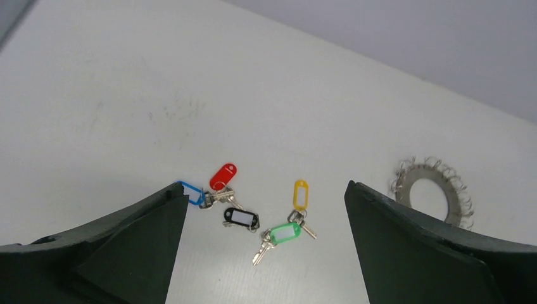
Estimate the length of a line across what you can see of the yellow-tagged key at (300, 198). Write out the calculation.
Real size: about 4.7 cm
Edge pixels: (300, 210), (301, 180)
Size in pixels = sqrt((301 - 300)^2 + (210 - 180)^2) = 30 px
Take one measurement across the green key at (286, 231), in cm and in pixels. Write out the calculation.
Real size: about 4.7 cm
Edge pixels: (270, 237), (300, 227)
Size in pixels = sqrt((300 - 270)^2 + (237 - 227)^2) = 32 px
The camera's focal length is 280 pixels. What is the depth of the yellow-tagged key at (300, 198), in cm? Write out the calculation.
Distance = focal length * real size / size in pixels = 280 * 4.7 / 30 = 43.9 cm
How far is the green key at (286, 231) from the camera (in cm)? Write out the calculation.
Distance = focal length * real size / size in pixels = 280 * 4.7 / 32 = 41.1 cm
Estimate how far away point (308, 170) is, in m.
0.443
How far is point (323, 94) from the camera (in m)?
0.499
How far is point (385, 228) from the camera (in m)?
0.100
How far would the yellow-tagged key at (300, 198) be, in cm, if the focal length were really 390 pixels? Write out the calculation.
Distance = focal length * real size / size in pixels = 390 * 4.7 / 30 = 61.1 cm
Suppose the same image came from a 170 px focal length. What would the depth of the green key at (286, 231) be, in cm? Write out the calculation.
Distance = focal length * real size / size in pixels = 170 * 4.7 / 32 = 25.0 cm
